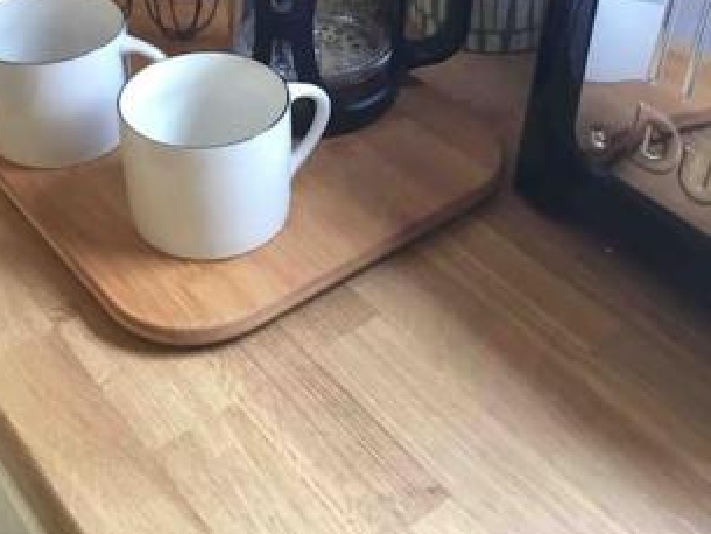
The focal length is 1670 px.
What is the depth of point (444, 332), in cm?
78.1
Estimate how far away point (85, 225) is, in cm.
83.3
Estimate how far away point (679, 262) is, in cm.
78.0
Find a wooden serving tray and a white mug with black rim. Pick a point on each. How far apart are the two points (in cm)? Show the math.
Wooden serving tray: at (257, 283), depth: about 79.1 cm
White mug with black rim: at (213, 152), depth: about 77.3 cm
Gap in the image plane: about 6.6 cm
Depth gap = 79.1 - 77.3 = 1.8 cm
Straight-line distance = sqrt(gap in the image plane^2 + depth gap^2) = sqrt(6.6^2 + 1.8^2) = 6.8 cm
